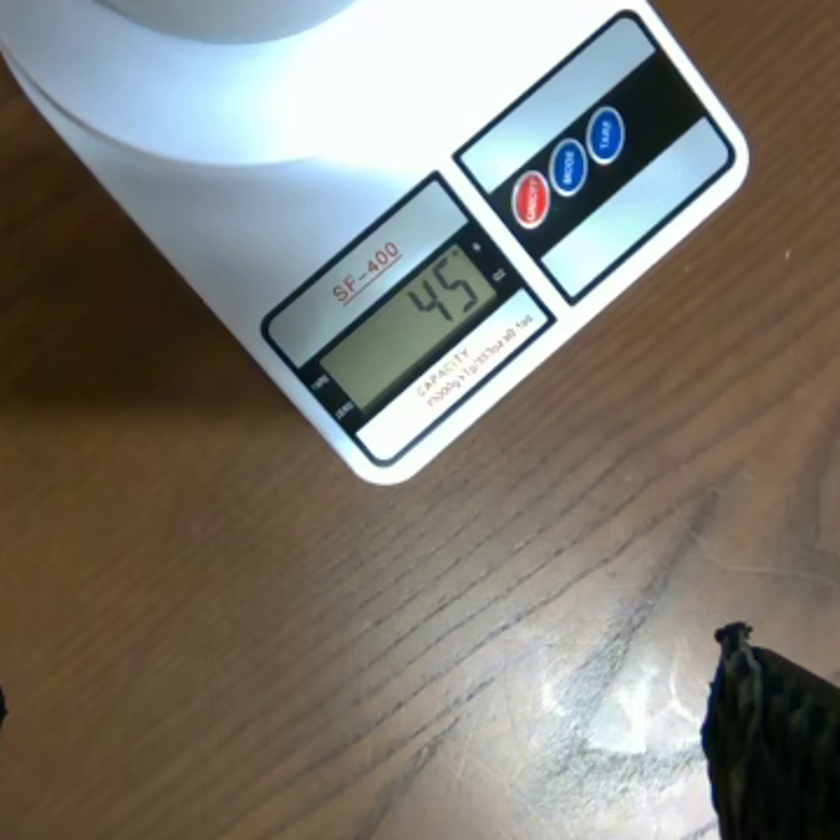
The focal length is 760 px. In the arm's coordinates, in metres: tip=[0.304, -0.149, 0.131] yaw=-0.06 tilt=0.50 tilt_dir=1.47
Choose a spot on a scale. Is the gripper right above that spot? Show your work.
Scale: pixel (400, 306)
Going straight down, the gripper lands at: (345, 548)
Gap right in the image ≈ 0.015 m
Gap up in the image ≈ 0.071 m
Image right, in the arm's axes = (cos(yaw), sin(yaw)) = (cos(-0.06), sin(-0.06)) = (0.998, -0.060)
Image up, in the arm's axes = (-sin(yaw), cos(yaw)) = (0.060, 0.998)
Move = gap right · image right + gap up · image up = 0.015 · (0.998, -0.060) + 0.071 · (0.060, 0.998) = (0.019, 0.070) m
Goal = tip + move = (0.304, -0.149) + (0.019, 0.070) = (0.323, -0.079) m
Length of the move = √(0.019² + 0.070²) = 0.073 m
Lined up (within 0.02 m)? 0.073 ≥ 0.02, so no
